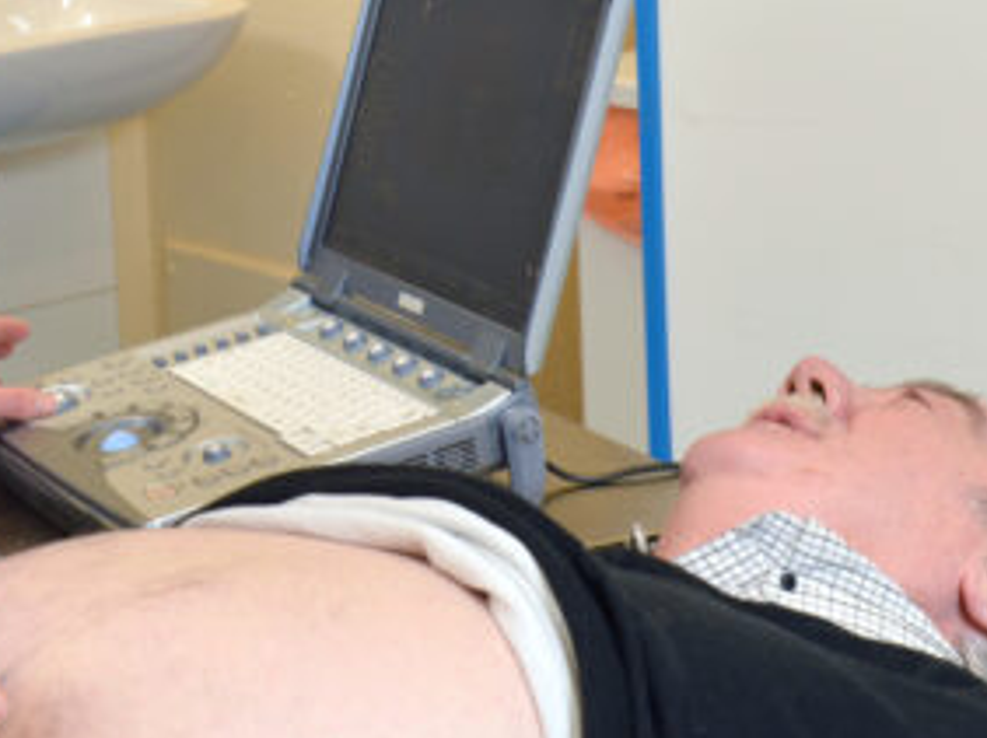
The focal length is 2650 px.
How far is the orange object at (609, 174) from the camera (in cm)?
297.3
